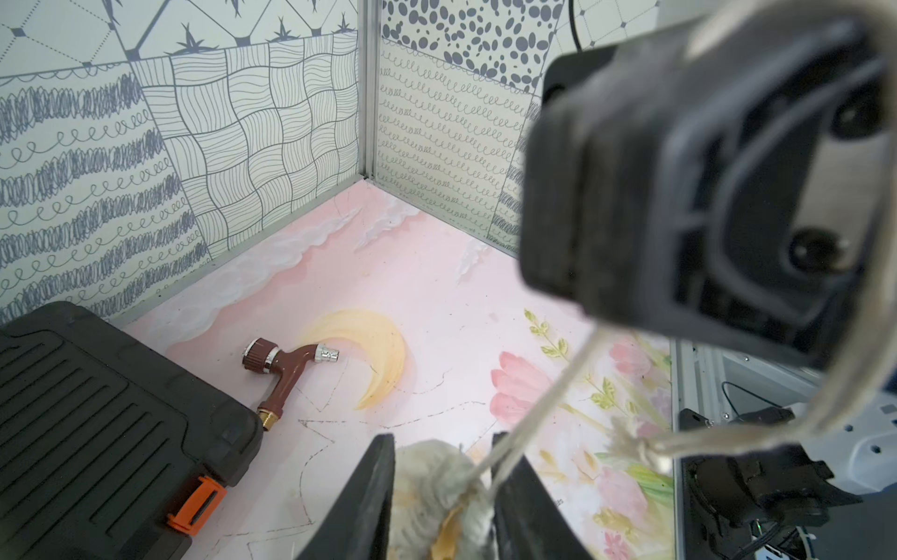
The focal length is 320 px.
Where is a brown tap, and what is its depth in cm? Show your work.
Position in the image: (266, 358)
Opposite edges: (251, 342), (294, 384)
Apparent size = √((294 − 251)² + (384 − 342)²) = 60 px
True size ≈ 7.1 cm
Depth = focal length × true size ÷ apparent size = 320 × 7.1 ÷ 60 = 37.9 cm
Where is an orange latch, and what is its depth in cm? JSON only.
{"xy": [203, 500], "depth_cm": 27.2}
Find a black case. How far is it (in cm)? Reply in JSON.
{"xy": [117, 428], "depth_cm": 27.3}
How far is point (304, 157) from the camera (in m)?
0.613
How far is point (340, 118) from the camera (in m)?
0.658
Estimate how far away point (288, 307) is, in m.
0.477
